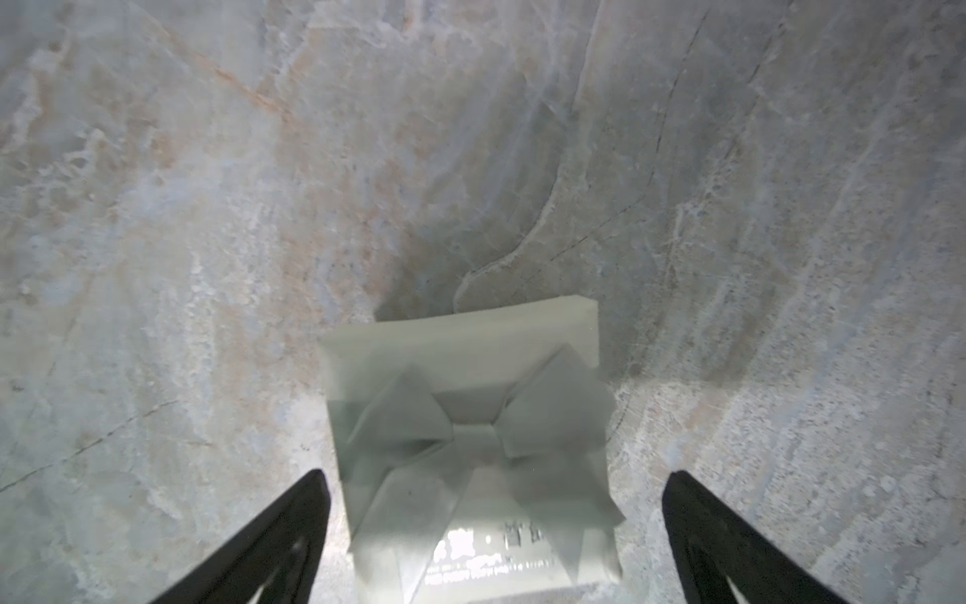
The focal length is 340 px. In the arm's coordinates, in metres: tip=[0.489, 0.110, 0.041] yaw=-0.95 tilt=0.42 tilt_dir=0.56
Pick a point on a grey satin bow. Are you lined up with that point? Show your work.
Grey satin bow: at (414, 458)
Where the gripper would land: (493, 492)
Error right in the picture ≈ -0.021 m
Error up in the picture ≈ 0.012 m
Picture right, in the arm's axes = (cos(yaw), sin(yaw)) = (cos(-0.95), sin(-0.95)) = (0.582, -0.813)
Picture up, in the arm's axes = (-sin(yaw), cos(yaw)) = (0.813, 0.582)
Move = error right × picture right + error up × picture up = -0.021 × (0.582, -0.813) + 0.012 × (0.813, 0.582) = (-0.002, 0.024) m
Target = tip + move = (0.489, 0.110) + (-0.002, 0.024) = (0.487, 0.134) m
Distance to move = √((-0.002)² + 0.024²) = 0.024 m
Lined up (within 0.02 m)? 0.024 ≥ 0.02, so no
